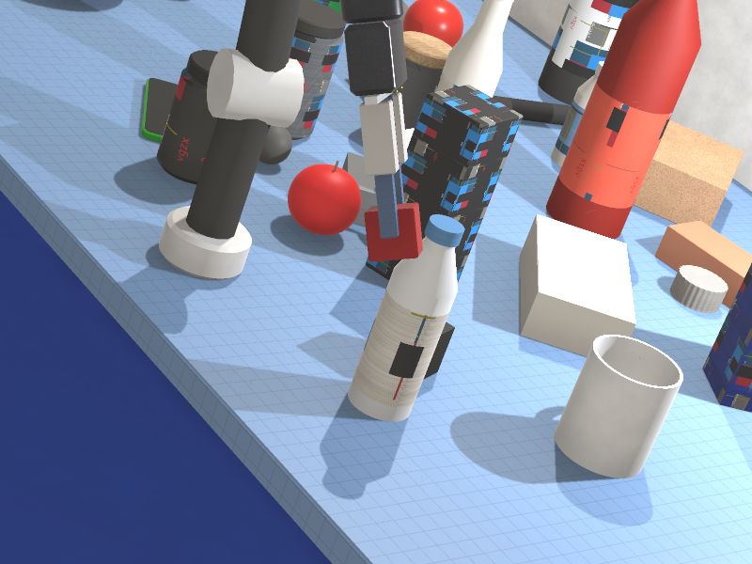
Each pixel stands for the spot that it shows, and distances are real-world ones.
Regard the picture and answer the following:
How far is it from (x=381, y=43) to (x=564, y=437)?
459 mm

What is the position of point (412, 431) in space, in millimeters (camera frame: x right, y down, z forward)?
(30, 125, 1606)

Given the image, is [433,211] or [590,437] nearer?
[590,437]

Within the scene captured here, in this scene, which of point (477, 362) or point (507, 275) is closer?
point (477, 362)

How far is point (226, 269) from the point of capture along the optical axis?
5.652 feet

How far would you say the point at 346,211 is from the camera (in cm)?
184.9

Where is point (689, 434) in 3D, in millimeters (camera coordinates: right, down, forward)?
(287, 140, 1763)

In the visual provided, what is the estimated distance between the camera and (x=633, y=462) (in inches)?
64.84

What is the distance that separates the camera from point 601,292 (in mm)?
1850

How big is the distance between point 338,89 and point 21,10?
0.373 m

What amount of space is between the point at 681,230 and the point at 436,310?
1.969 feet

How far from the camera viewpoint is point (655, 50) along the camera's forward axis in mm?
1998

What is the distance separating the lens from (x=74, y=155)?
185.9cm

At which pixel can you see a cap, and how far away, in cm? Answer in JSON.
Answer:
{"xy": [698, 289], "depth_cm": 200.3}

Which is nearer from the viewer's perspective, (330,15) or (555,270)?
(555,270)

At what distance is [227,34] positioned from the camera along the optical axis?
227.9cm

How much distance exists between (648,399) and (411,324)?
0.214 m

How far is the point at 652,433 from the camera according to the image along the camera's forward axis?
1.641m
